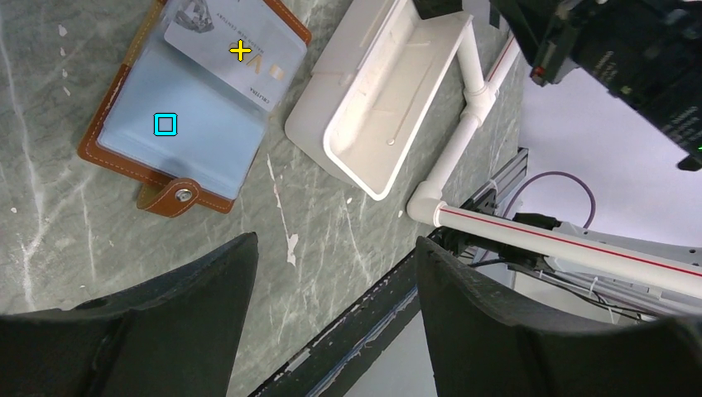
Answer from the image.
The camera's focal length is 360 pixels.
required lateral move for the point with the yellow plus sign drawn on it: left
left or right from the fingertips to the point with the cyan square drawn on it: left
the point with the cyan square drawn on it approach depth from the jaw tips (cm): 9.1
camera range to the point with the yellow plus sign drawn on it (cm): 23.8
